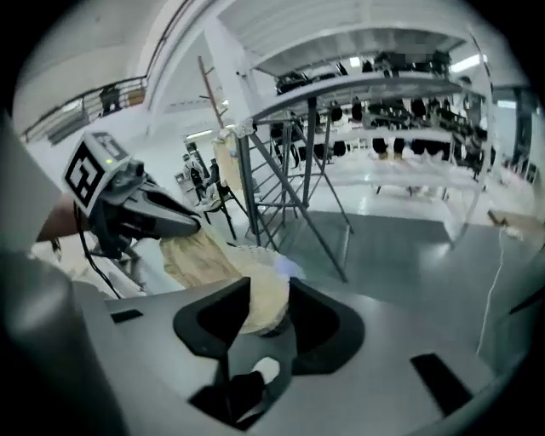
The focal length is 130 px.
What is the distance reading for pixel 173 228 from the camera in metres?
0.14

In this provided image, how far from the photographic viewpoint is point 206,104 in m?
2.74

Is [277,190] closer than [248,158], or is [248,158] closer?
[248,158]

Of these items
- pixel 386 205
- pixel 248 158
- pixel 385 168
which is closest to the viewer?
pixel 248 158

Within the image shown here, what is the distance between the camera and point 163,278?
123.1 cm

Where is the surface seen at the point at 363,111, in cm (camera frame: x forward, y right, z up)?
(76.7, 75.6, 87.2)

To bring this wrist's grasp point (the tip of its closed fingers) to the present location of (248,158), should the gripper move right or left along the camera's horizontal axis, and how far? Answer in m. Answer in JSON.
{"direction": "left", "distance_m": 0.092}

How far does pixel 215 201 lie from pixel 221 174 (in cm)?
33.0

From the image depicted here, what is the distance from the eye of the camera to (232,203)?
2.44 meters

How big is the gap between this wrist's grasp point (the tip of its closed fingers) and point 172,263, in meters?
0.16

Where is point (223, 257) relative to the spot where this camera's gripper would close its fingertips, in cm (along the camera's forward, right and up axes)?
(8.3, -7.0, -1.4)

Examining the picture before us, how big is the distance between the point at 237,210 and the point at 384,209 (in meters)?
2.04

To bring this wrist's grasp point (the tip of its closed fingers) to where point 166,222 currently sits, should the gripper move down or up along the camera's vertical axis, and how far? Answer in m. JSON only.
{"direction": "up", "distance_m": 0.044}

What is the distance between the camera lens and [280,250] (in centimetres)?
107.2

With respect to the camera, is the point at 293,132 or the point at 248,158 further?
the point at 293,132

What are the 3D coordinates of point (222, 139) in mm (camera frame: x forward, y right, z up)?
(882, -391, 592)

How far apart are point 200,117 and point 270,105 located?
418.8 cm

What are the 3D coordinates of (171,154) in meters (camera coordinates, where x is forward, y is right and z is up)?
(3.182, -3.158, 1.890)

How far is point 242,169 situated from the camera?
518 mm

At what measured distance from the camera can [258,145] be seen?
1.349 ft

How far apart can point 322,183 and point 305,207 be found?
0.80 m

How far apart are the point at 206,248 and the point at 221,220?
6.271 ft

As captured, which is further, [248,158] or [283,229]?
[283,229]

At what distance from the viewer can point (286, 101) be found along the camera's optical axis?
11.08 inches

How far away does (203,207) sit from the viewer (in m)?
1.21

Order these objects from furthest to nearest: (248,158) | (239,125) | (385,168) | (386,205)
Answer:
(386,205)
(385,168)
(248,158)
(239,125)

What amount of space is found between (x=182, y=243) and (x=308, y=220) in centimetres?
44.8
